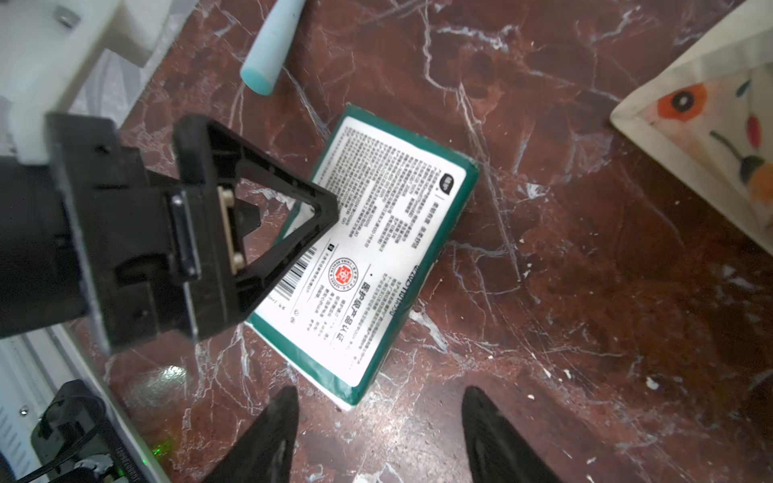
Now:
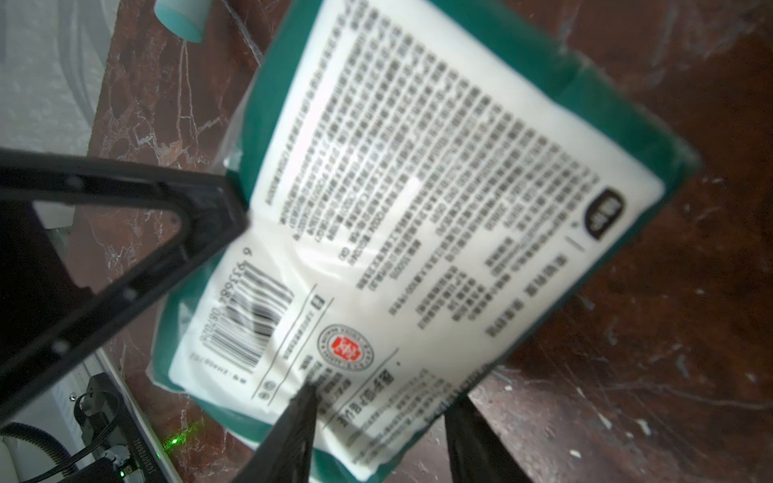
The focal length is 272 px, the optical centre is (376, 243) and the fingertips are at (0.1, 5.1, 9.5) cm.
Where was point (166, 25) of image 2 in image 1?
[244, 80]
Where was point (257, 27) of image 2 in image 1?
[313, 94]
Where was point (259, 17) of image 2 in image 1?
[317, 88]
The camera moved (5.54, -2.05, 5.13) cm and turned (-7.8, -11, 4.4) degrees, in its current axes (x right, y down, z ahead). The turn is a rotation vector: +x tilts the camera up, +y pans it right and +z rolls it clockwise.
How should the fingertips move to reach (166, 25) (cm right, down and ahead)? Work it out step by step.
In image 1: (244, 80)
Lens distortion: small
Without the rotation = (244, 80) rotated by (7.8, 11, -4.4) degrees = (282, 50)
Parallax in x = 282 - 166 = 116 px
Pixels from centre = 282 - 376 = -94 px
Depth = (focal length * move right - pixels from centre * move ahead) / parallax = (272 * 5.54 - (-94) * 5.13) / 116 = (1506.88 - (-482.22)) / 116 = 1989.1 / 116 = 17.1 cm
Right of the camera: about -13.2 cm
Down from the camera: about -12.8 cm
Offset = (right, down, depth) - fingertips = (-13.2, -12.8, 17.1) - (0.1, 5.1, 9.5) = (-13.3, -17.9, 7.6) cm
Between the fingers? no
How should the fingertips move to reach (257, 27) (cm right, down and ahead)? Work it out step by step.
In image 1: (313, 94)
Lens distortion: small
Without the rotation = (313, 94) rotated by (7.8, 11, -4.4) degrees = (350, 51)
Parallax in x = 350 - 257 = 93 px
Pixels from centre = 350 - 376 = -26 px
Depth = (focal length * move right - pixels from centre * move ahead) / parallax = (272 * 5.54 - (-26) * 5.13) / 93 = (1506.88 - (-133.38)) / 93 = 1640.26 / 93 = 17.6 cm
Right of the camera: about -7.8 cm
Down from the camera: about -13.1 cm
Offset = (right, down, depth) - fingertips = (-7.8, -13.1, 17.6) - (0.1, 5.1, 9.5) = (-7.9, -18.2, 8.1) cm
Between the fingers? no
